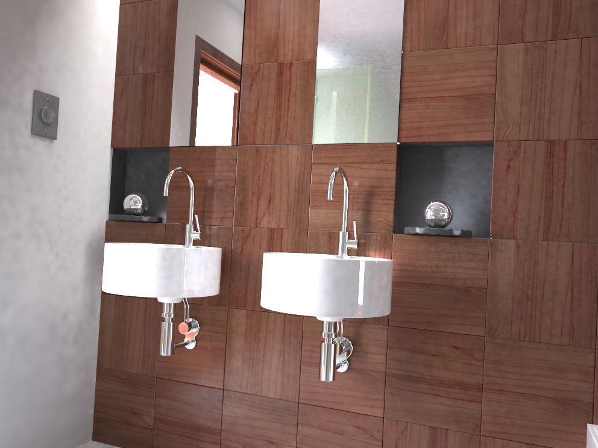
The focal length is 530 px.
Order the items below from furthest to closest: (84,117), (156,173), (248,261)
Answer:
(156,173), (84,117), (248,261)

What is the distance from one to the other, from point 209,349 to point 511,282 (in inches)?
45.2

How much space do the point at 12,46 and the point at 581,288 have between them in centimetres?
205

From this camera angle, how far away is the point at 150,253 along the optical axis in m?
1.75

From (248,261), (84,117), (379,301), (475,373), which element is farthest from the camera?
(84,117)

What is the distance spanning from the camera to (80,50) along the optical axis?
2.16 m

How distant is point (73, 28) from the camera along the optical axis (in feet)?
6.97

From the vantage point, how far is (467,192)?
1.88m

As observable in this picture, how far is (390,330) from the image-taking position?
1.84 m

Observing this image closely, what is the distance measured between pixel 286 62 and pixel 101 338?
1399mm

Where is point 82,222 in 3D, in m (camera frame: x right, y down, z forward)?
(-0.89, -0.01, 2.20)

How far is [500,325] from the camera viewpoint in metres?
1.71

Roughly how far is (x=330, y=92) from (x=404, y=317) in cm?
85

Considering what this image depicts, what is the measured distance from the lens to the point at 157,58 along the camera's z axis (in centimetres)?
227

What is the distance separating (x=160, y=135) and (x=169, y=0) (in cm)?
58

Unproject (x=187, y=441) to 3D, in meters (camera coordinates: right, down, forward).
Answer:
(-0.44, 0.87, 2.12)

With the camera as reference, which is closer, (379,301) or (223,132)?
(379,301)

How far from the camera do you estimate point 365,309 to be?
154 cm

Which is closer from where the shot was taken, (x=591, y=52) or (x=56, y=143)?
(x=591, y=52)

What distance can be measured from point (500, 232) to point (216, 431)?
1.30 m

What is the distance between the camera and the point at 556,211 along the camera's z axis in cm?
166

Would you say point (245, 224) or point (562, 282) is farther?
point (245, 224)

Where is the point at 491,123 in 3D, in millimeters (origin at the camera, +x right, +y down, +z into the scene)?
(631, -331, 1751)
